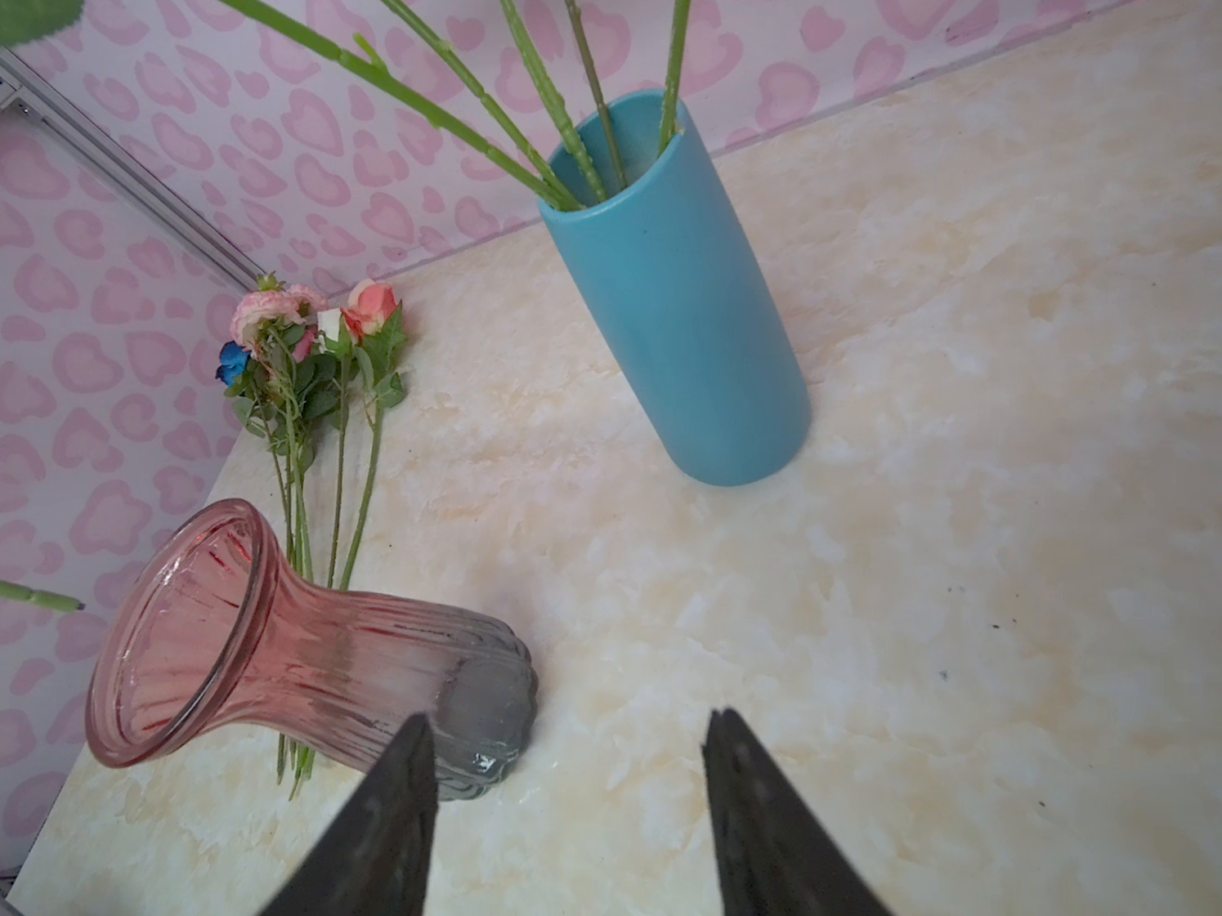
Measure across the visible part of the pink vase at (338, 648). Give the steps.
Real size: about 21.9 cm
Endpoints: (112, 627), (532, 666)
Apparent size = sqrt((532 - 112)^2 + (666 - 627)^2) = 422 px
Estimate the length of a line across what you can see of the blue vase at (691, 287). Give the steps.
Real size: about 8.0 cm
Endpoints: (600, 329), (755, 259)
Apparent size = sqrt((755 - 600)^2 + (329 - 259)^2) = 170 px
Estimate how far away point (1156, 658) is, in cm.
23.4
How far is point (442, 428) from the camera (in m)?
0.548
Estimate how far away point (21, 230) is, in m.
0.651
